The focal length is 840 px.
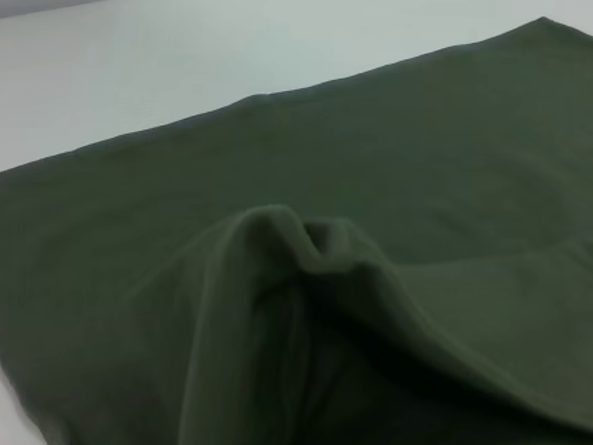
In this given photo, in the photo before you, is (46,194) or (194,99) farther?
(194,99)

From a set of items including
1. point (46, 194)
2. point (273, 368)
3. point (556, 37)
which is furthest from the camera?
point (556, 37)

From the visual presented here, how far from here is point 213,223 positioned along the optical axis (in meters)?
0.44

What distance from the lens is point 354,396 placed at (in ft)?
1.03

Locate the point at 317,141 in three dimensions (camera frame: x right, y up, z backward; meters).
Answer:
(0.013, 0.051, -0.529)

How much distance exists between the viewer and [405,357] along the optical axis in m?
0.32

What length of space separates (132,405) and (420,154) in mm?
259

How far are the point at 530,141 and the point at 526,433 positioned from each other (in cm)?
25.9

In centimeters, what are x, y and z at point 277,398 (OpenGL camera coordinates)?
(-0.7, -6.4, -30.6)

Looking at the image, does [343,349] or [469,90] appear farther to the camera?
[469,90]

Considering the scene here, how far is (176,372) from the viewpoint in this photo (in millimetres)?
329

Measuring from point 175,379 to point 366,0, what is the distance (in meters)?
0.59

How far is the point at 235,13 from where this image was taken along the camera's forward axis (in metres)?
0.81

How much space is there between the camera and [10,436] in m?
0.30

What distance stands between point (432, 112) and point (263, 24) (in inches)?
10.57

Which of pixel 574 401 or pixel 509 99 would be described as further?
pixel 509 99

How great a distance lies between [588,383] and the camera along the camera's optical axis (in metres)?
0.32

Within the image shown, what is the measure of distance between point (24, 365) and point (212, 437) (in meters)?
0.10

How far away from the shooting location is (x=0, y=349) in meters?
0.35

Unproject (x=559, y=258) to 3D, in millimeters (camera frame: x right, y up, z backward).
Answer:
(120, -16, -397)

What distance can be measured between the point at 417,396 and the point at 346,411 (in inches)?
1.09

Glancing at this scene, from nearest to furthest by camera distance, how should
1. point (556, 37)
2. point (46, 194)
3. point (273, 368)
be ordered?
point (273, 368)
point (46, 194)
point (556, 37)

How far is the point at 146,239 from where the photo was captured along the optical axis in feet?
1.40
